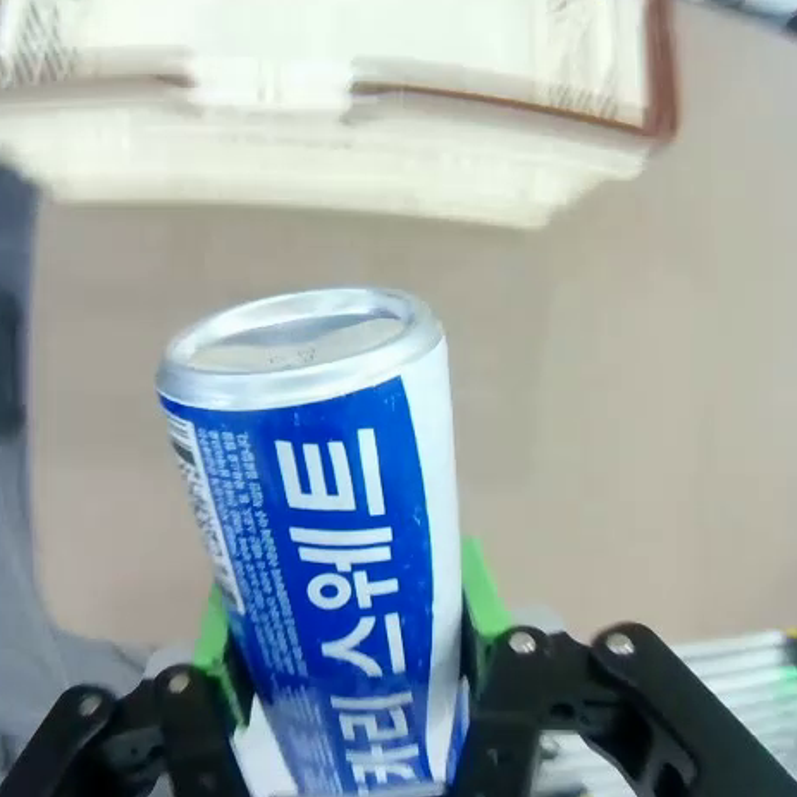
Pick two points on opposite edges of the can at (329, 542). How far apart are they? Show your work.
True size: about 4.7 cm
Edge pixels: (211, 560), (456, 524)
Size in the image = sqrt((456 - 211)^2 + (560 - 524)^2) = 248 px
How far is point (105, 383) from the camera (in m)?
0.476
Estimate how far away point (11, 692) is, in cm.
145.0
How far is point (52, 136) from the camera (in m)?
0.311
